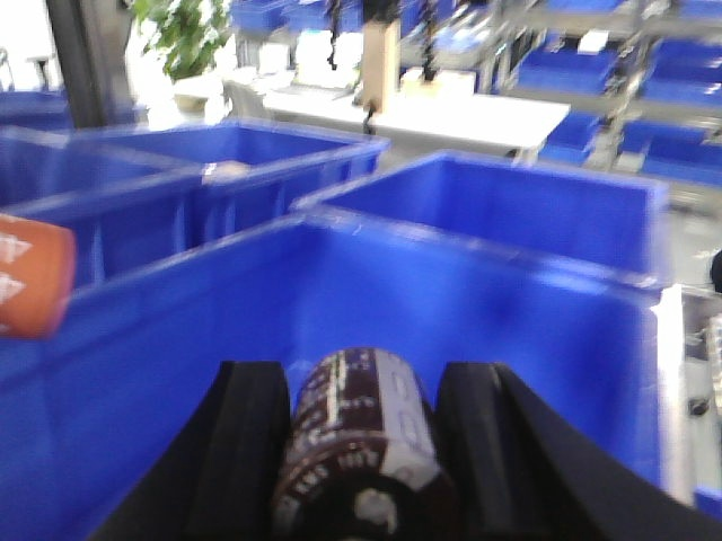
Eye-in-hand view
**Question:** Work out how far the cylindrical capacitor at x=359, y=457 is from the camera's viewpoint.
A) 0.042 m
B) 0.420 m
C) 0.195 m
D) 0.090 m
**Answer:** D) 0.090 m

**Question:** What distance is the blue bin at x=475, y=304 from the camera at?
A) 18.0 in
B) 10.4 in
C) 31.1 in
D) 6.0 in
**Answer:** A) 18.0 in

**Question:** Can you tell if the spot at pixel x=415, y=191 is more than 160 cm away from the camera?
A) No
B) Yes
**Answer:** A) No

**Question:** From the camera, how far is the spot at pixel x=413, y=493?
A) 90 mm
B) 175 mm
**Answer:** A) 90 mm

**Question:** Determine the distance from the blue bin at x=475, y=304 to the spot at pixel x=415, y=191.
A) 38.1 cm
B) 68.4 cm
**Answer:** A) 38.1 cm

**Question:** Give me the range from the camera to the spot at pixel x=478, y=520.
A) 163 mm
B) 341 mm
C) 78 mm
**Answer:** C) 78 mm

